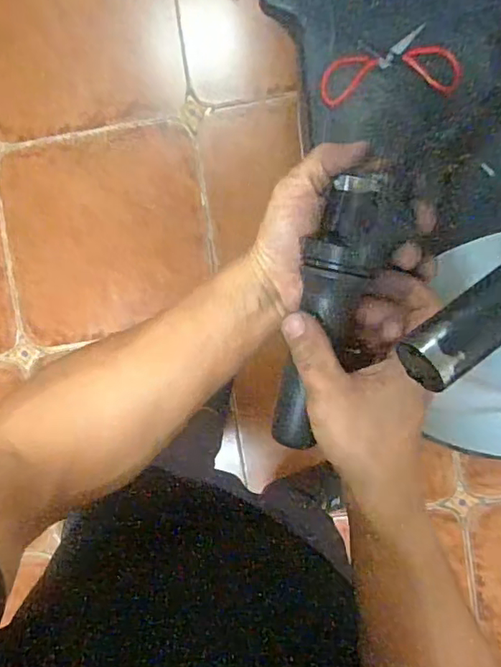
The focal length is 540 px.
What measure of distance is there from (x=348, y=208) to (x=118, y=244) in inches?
39.39

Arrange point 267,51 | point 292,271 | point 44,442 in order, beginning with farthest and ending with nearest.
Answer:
point 267,51
point 292,271
point 44,442

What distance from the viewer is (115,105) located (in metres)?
1.258

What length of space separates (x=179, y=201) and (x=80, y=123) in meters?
0.294

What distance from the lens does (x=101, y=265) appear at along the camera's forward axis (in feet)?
4.133

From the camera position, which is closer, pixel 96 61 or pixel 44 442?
pixel 44 442

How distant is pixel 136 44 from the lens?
4.105ft

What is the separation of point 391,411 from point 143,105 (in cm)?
114.5

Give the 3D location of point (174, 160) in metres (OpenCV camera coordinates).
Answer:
(-0.174, -0.389, 1.245)

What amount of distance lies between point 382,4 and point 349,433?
2.781 feet

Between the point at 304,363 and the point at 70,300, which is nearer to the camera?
the point at 304,363

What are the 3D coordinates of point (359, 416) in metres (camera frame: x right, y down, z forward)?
(0.059, 0.047, 0.303)

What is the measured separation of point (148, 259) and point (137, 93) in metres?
0.376

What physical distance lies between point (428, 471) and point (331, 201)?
1.021m

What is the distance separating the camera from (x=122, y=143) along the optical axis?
1251mm

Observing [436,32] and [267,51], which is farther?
[267,51]

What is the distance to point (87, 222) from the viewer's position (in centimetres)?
126.2

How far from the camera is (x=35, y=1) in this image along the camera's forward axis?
1243 mm

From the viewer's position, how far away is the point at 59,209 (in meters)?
1.260

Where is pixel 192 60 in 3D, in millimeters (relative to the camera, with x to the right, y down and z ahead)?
(-132, -604, 1242)

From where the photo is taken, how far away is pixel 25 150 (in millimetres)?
1235

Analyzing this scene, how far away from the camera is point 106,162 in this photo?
125.3 centimetres

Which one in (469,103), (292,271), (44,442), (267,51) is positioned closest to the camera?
(44,442)
